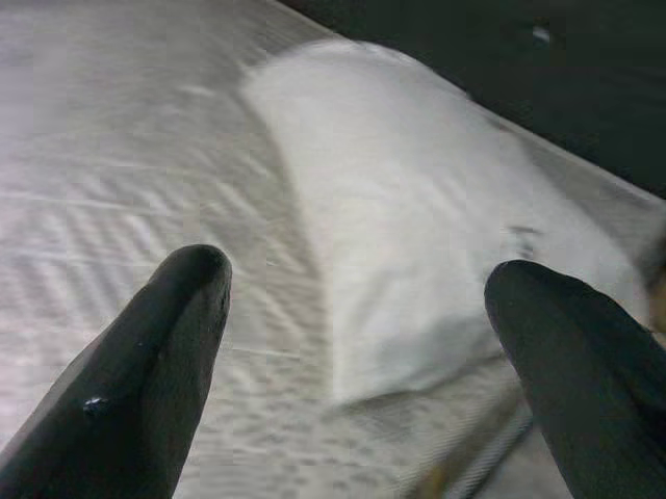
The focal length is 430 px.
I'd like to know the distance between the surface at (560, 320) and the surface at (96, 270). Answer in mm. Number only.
549

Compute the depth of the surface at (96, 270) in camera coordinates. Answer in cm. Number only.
51.2

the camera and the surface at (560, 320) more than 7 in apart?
no

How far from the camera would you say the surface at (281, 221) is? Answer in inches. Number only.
23.9

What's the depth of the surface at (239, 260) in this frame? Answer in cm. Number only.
54.8

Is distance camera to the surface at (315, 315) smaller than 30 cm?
no

